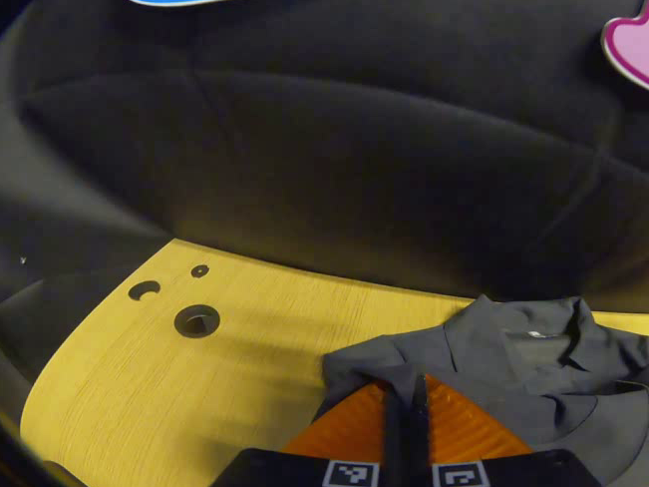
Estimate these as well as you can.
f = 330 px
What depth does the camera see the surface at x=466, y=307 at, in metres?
0.319 metres
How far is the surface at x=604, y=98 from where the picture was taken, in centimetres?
13.1 centimetres
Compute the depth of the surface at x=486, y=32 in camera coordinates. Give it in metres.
0.136 metres
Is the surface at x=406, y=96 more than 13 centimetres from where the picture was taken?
Yep
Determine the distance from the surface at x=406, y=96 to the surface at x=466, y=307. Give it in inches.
10.1 inches
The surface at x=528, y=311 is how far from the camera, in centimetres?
30.6 centimetres
